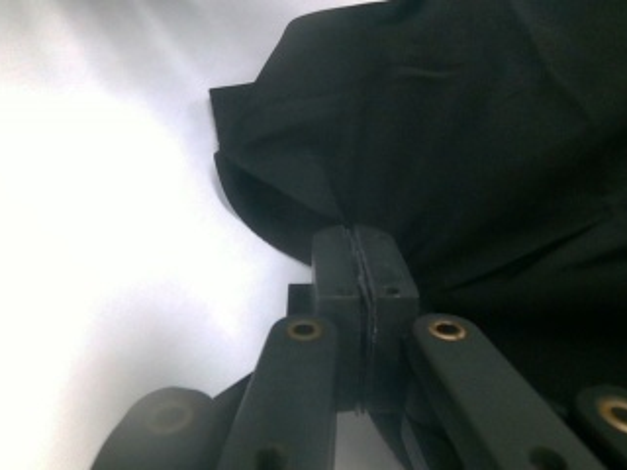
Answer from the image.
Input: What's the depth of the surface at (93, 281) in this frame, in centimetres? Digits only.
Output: 12.0
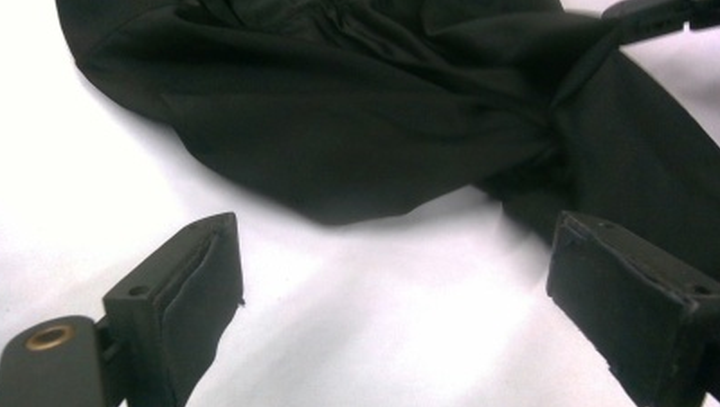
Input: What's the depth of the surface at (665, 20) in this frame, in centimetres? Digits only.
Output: 24.4
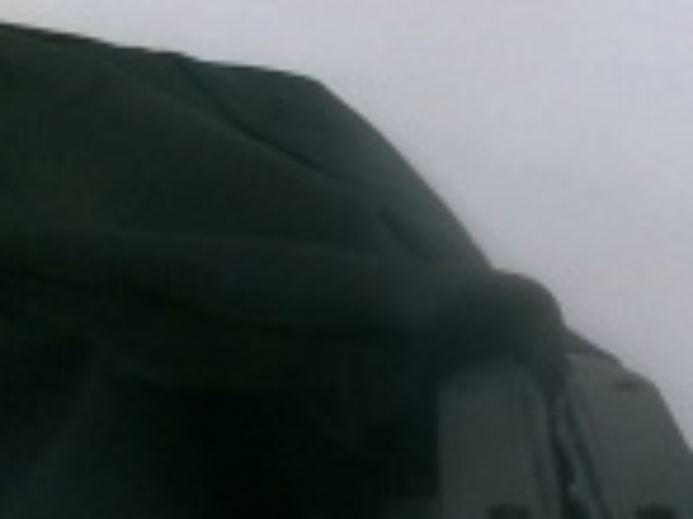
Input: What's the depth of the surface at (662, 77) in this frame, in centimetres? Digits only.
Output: 24.6
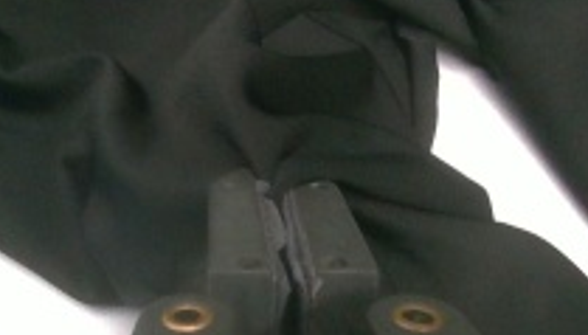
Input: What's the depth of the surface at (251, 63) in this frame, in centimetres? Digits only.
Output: 18.3
